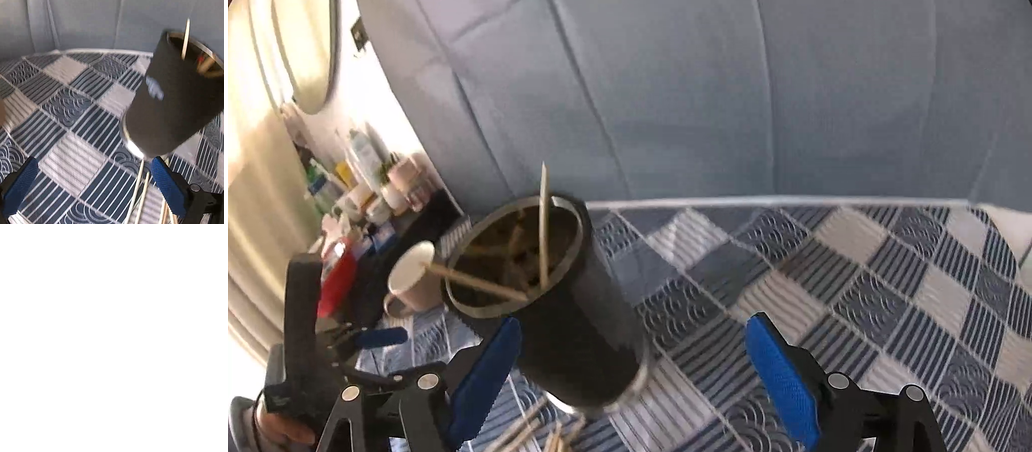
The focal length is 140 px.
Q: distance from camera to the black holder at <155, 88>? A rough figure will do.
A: I'd estimate 14 cm.
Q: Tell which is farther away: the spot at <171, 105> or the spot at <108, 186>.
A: The spot at <108, 186> is further.
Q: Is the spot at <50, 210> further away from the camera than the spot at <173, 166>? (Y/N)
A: N
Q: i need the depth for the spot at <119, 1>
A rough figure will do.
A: It's 24 cm away.
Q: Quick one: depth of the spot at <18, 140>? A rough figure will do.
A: Roughly 18 cm.
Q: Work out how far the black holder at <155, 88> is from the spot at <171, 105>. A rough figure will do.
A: It comes to 2 cm.
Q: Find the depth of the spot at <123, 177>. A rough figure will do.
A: Roughly 19 cm.
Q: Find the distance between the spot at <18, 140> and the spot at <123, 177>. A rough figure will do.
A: Close to 17 cm.
